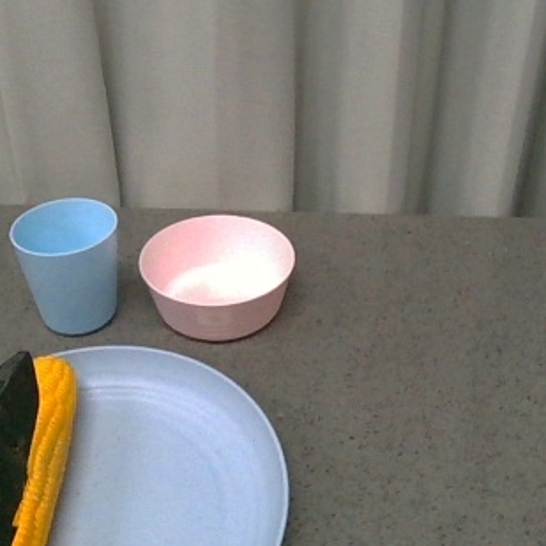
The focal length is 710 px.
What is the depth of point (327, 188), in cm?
70.0
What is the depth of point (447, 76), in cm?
65.5
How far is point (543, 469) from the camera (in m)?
0.419
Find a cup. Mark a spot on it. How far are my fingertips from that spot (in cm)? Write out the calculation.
Where the fingertips would meet: at (310, 369), depth ≈ 10.0 cm
Cup: at (71, 255), depth ≈ 48.3 cm
Ahead = object depth - fingertip depth = 48.3 - 10.0 = 38.3 cm
Right of the fingertips ≈ -13.4 cm
Down from the fingertips ≈ 0.7 cm
Straight-line distance = √(ahead² + right² + down²) = √(38.3² + (-13.4)² + 0.7²) = 40.6 cm
